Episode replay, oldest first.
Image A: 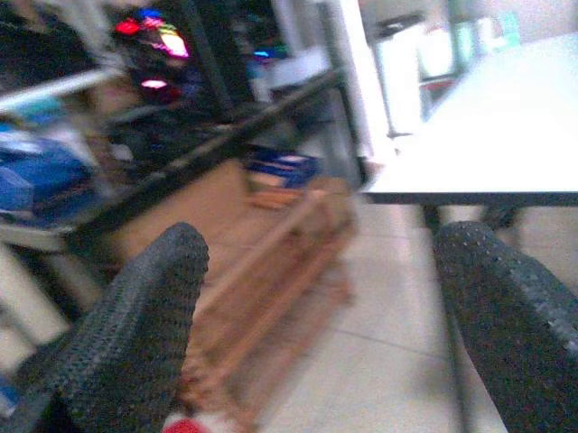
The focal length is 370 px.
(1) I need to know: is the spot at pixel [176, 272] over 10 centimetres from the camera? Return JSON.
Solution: {"answer": false}
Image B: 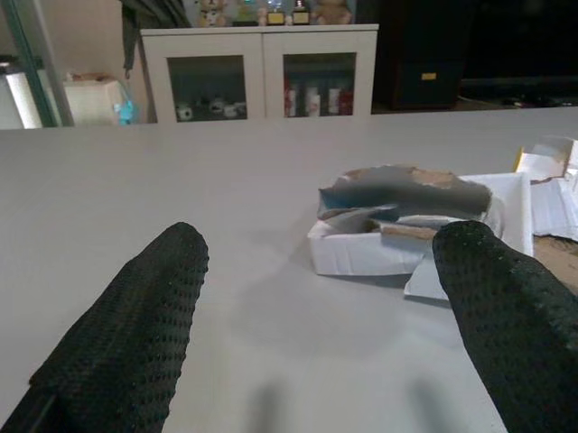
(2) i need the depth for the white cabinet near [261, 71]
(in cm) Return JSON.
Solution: {"answer_cm": 113.8}
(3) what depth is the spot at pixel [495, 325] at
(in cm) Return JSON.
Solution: {"answer_cm": 7.5}
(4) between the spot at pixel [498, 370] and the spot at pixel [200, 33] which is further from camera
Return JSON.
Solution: {"answer": "spot at pixel [200, 33]"}
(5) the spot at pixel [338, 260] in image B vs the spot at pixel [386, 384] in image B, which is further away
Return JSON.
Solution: {"answer": "spot at pixel [338, 260] in image B"}
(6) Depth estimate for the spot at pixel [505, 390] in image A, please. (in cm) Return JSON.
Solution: {"answer_cm": 7.3}
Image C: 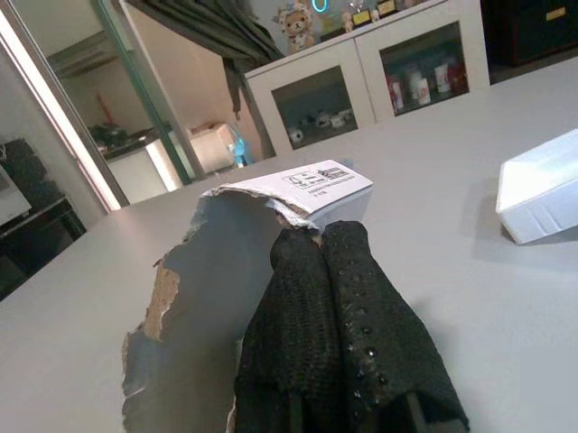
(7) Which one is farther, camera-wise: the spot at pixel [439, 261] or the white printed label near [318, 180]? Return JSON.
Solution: {"answer": "spot at pixel [439, 261]"}
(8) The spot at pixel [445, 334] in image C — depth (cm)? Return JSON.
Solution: {"answer_cm": 23.2}
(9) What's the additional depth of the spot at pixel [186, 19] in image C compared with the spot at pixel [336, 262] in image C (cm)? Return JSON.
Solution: {"answer_cm": 129.2}
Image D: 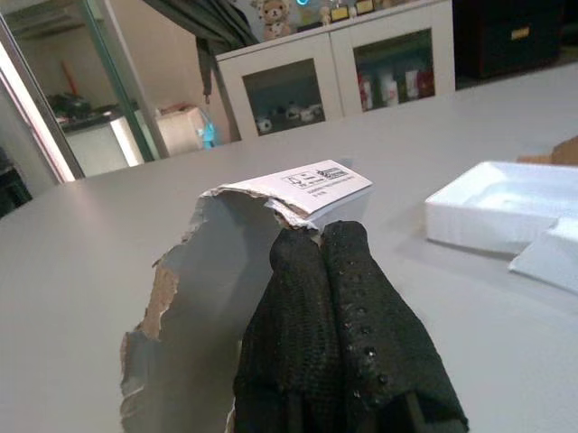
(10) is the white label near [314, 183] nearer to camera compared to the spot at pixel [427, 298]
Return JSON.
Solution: {"answer": true}
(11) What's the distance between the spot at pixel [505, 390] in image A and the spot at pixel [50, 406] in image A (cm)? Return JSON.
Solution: {"answer_cm": 8.1}
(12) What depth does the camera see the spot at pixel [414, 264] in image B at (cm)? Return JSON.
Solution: {"answer_cm": 23.9}
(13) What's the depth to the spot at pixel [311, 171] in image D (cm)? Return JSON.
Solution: {"answer_cm": 14.1}
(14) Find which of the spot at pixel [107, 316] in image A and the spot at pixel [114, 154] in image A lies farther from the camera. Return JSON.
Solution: {"answer": "spot at pixel [114, 154] in image A"}
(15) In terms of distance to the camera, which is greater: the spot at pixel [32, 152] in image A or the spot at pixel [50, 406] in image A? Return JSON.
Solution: {"answer": "spot at pixel [32, 152] in image A"}
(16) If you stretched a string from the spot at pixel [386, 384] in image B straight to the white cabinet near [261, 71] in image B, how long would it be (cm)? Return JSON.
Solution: {"answer_cm": 109.2}
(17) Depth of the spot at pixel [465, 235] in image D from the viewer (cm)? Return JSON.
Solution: {"answer_cm": 26.1}
